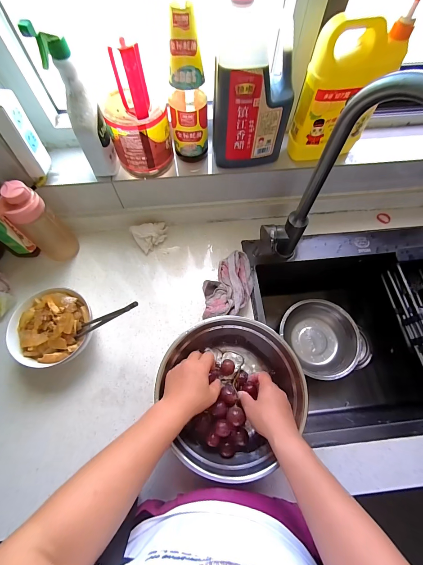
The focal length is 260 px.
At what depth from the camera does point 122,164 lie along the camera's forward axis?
1.768 ft

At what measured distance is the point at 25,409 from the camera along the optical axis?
0.510 metres

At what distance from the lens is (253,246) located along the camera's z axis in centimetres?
65.7

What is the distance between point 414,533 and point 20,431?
165.3 cm

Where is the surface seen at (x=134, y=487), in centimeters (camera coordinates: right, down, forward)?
(-9.7, 26.0, 33.4)

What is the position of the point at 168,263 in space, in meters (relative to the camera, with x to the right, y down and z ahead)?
(-0.103, -0.045, 0.631)

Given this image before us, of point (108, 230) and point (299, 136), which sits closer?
point (299, 136)

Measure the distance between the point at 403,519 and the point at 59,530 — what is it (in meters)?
1.625

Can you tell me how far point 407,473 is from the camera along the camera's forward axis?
0.470 metres

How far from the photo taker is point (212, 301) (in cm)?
56.2

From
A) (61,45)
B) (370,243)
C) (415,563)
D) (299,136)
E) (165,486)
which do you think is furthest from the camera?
(415,563)

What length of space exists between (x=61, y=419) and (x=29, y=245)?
1.214 ft

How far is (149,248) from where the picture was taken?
635 mm

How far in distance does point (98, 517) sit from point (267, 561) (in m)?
0.195

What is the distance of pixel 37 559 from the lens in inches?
9.55

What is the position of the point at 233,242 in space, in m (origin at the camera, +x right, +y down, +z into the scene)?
(0.054, -0.100, 0.657)

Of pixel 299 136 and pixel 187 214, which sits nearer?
pixel 299 136

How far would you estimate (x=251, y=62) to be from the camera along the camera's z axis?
1.290 feet

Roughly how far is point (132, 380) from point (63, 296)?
0.216 metres

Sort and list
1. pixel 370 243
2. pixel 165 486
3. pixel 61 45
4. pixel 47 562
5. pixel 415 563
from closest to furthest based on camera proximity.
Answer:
pixel 47 562
pixel 61 45
pixel 165 486
pixel 370 243
pixel 415 563

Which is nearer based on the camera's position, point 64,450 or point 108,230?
point 64,450

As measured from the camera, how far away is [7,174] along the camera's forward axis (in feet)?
1.637

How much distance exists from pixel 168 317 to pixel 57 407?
270 millimetres
